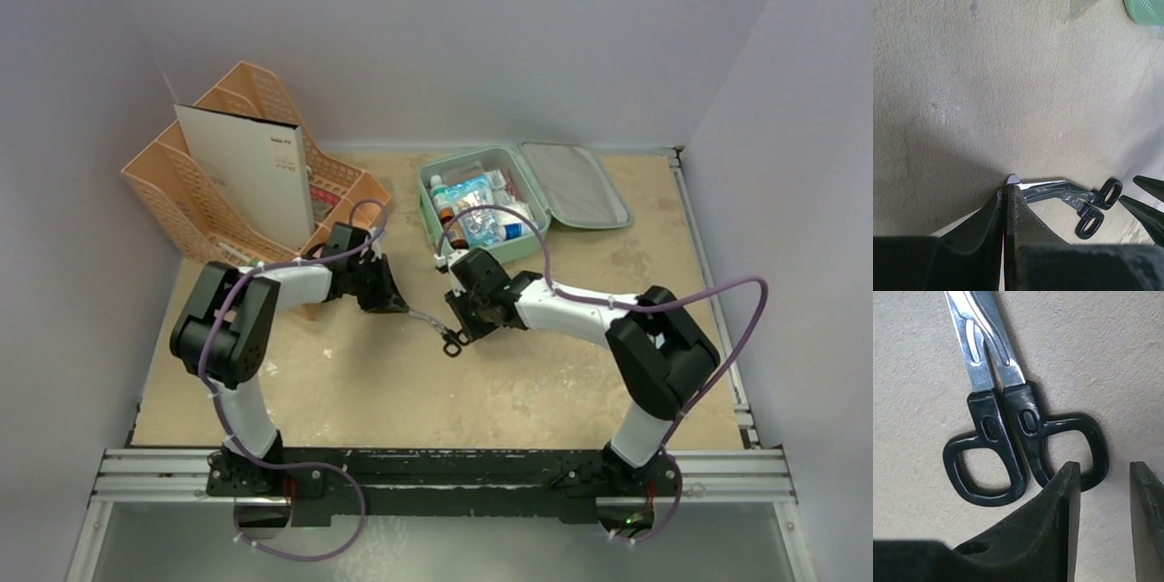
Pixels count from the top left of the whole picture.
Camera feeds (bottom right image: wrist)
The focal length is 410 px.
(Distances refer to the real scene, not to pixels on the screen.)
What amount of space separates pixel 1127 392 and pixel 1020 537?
81 millimetres

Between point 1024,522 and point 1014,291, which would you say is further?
point 1014,291

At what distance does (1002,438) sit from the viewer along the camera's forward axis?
0.527ft

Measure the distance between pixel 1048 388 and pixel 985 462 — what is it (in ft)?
0.136

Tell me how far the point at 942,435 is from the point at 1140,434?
0.077 metres

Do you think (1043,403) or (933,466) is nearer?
(1043,403)

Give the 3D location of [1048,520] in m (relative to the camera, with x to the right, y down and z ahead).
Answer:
(0.007, 0.018, 0.092)

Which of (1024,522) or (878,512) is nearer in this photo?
(1024,522)

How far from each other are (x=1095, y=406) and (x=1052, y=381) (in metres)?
0.018

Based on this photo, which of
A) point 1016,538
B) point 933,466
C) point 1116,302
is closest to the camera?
point 1016,538

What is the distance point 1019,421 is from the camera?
15.7cm

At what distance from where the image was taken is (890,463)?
0.182m

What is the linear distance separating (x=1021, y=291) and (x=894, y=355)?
5.3 cm

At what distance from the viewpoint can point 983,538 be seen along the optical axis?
0.277 ft

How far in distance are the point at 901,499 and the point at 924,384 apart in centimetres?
5.5

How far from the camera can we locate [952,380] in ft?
0.523

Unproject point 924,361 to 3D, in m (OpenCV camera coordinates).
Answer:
(-0.033, -0.027, 0.159)

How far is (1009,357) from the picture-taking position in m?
0.149

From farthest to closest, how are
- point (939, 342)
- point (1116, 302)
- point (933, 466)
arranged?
point (933, 466) > point (939, 342) > point (1116, 302)

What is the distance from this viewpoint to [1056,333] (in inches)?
5.59

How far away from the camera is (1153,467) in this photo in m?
0.154

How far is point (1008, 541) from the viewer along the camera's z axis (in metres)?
0.080

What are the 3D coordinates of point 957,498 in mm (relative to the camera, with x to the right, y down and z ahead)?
(-24, 26, 182)
